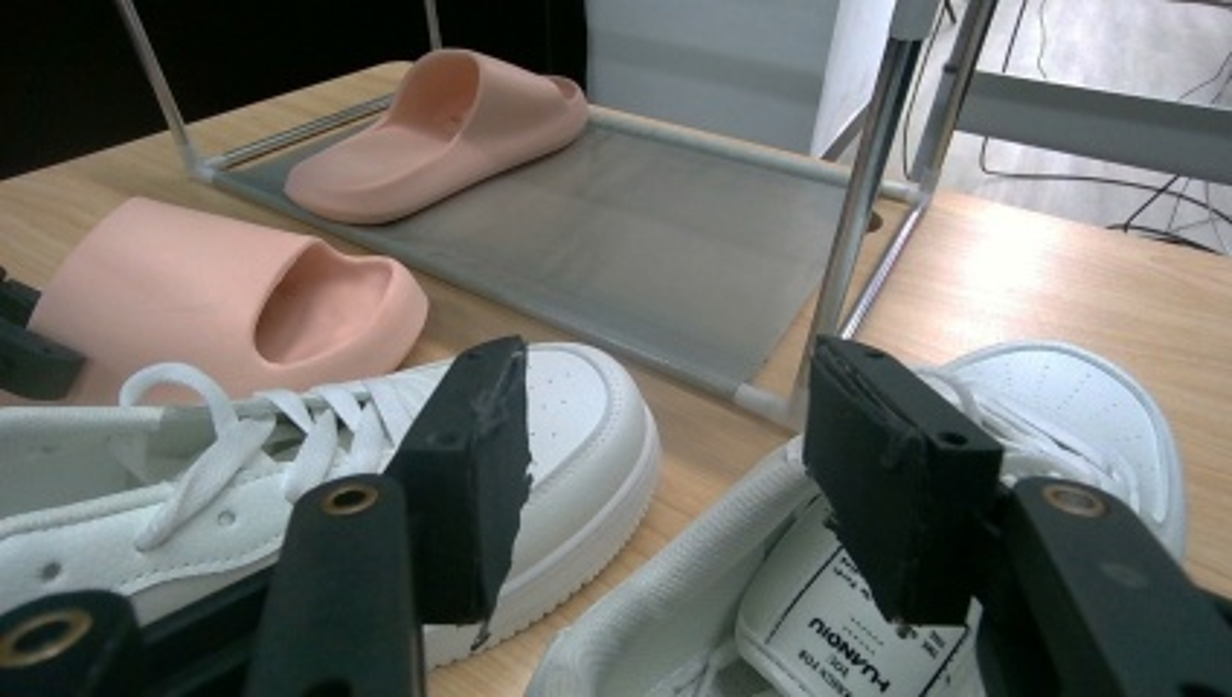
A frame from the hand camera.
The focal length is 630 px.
Find the white sneaker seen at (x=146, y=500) in the camera frame (x right, y up, z backward) and report its coordinates in cm.
Answer:
[-10.4, -3.4, -14.0]
The camera defines the axes x right, y up, z backward. What's the position of the slipper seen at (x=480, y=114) relative to it in cm?
Answer:
[-9.3, 16.2, -44.0]
